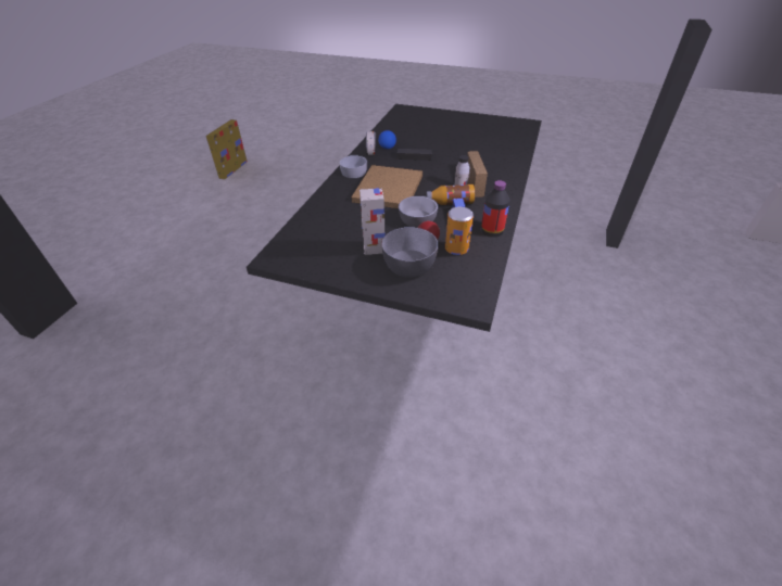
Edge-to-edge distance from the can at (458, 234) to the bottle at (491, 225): 79 mm
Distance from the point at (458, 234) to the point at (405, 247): 159 mm
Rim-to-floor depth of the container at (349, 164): 36 mm
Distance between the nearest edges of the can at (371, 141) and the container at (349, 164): 65 mm
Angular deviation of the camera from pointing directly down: 47°
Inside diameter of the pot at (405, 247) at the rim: 145 mm
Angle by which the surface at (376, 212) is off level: 90°
